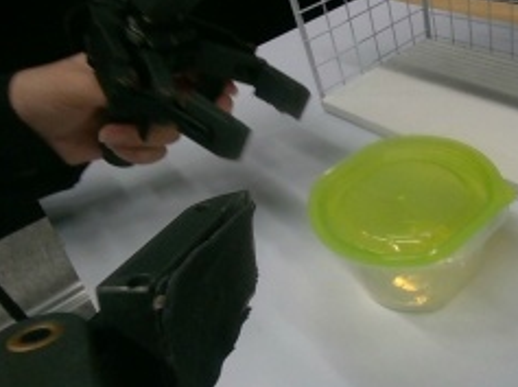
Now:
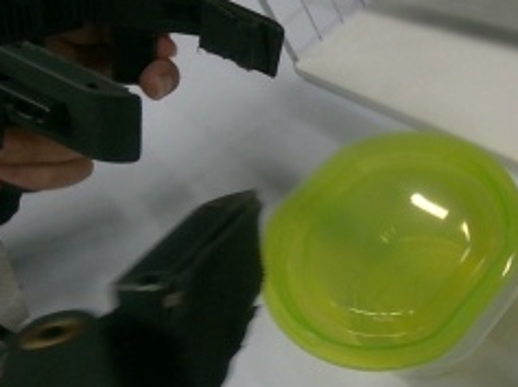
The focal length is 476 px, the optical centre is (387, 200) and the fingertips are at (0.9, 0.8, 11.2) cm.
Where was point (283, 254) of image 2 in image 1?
[327, 197]
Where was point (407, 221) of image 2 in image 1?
[416, 191]
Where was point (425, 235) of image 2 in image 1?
[429, 200]
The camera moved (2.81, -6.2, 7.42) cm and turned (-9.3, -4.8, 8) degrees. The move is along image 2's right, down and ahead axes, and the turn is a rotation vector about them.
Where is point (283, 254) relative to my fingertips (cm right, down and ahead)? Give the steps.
Same point in image 1: (327, 197)
Lens distortion: small
Without the rotation = (327, 197) rotated by (9.3, 4.8, -8) degrees = (361, 125)
Disparity in y = 125 − 254 = -129 px
Pixels from centre = 125 − 200 = -75 px
Depth = (focal length × move down − pixels from centre × move ahead) / disparity = (476 × (-6.2) − (-75) × 7.42) / (-129) = (-2951.2 − (-556.5)) / (-129) = -2394.7 / (-129) = 18.6 cm
Right of the camera = (x − centre x) × depth / focal length = (283 − 387) × 18.6 / 476 = -4.1 cm
Down from the camera = (y − centre y) × depth / focal length = (254 − 200) × 18.6 / 476 = 2.1 cm
Offset = (right, down, depth) − fingertips = (-4.1, 2.1, 18.6) − (0.9, 0.8, 11.2) = (-5.0, 1.3, 7.4) cm
Would closing now pinch that exact spot? no
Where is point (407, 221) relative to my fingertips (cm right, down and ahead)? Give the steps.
Same point in image 1: (416, 191)
Lens distortion: small
Without the rotation = (416, 191) rotated by (9.3, 4.8, -8) degrees = (450, 106)
Disparity in y = 106 − 221 = -115 px
Pixels from centre = 106 − 200 = -94 px
Depth = (focal length × move down − pixels from centre × move ahead) / disparity = (476 × (-6.2) − (-94) × 7.42) / (-115) = (-2951.2 − (-697.48)) / (-115) = -2253.72 / (-115) = 19.6 cm
Right of the camera = (x − centre x) × depth / focal length = (407 − 387) × 19.6 / 476 = 0.8 cm
Down from the camera = (y − centre y) × depth / focal length = (221 − 200) × 19.6 / 476 = 0.9 cm
Offset = (right, down, depth) − fingertips = (0.8, 0.9, 19.6) − (0.9, 0.8, 11.2) = (-0.1, 0.1, 8.4) cm
Would closing now pinch that exact spot? no
